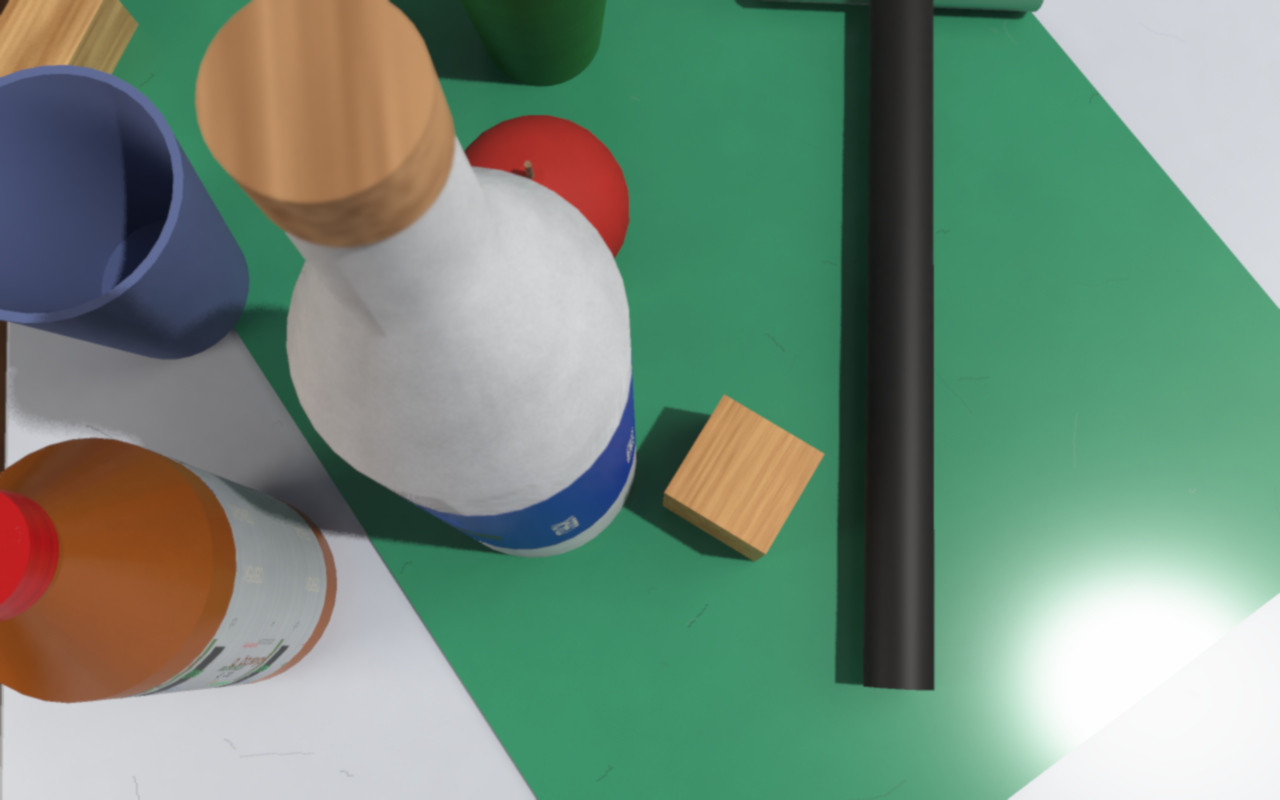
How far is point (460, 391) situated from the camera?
0.222 metres

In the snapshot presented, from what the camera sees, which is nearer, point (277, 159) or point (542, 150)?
point (277, 159)

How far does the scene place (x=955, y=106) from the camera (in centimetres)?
47.0

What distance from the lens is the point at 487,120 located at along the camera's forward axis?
0.470 meters

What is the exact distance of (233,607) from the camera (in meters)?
0.330

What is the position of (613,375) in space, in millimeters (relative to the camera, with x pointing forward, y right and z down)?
(255, -6, -5)

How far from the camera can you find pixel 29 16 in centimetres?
45.1

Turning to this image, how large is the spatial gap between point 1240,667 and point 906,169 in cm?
21.9

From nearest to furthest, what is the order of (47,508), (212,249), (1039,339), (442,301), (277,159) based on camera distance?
(277,159) < (442,301) < (47,508) < (212,249) < (1039,339)

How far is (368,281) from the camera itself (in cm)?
17.7

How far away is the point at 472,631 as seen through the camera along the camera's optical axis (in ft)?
1.410

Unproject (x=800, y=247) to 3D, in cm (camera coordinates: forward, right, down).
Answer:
(45.9, 6.3, -5.9)

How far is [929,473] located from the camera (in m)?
0.419

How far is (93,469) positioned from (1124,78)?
1.329 ft

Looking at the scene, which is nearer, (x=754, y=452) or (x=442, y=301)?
(x=442, y=301)

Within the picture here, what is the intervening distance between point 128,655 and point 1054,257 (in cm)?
35.2

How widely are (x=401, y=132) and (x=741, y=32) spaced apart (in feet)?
1.172

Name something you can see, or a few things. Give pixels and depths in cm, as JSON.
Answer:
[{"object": "cup", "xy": [108, 220], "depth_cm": 44.3}, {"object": "block", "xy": [741, 479], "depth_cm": 40.0}]
